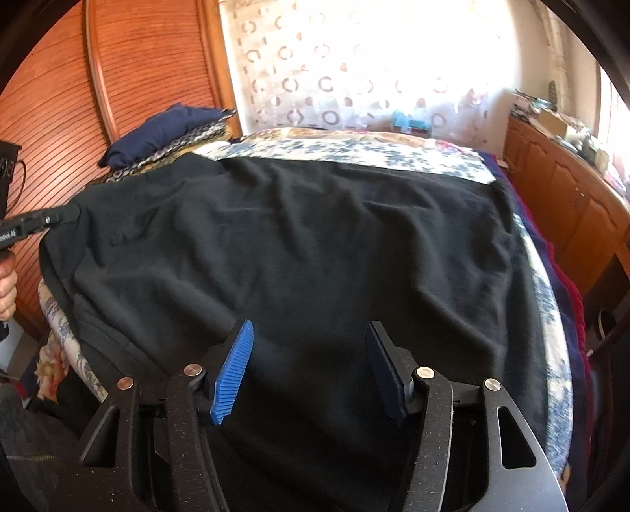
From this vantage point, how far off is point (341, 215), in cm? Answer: Depth: 20.3 centimetres.
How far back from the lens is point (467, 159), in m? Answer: The depth is 0.317 metres.
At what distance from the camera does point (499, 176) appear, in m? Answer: Point (499, 176) sits about 0.823 metres away.
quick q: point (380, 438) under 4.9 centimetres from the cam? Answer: no
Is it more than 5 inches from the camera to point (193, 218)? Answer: yes
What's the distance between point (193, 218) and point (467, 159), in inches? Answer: Somewhere around 16.4 inches.
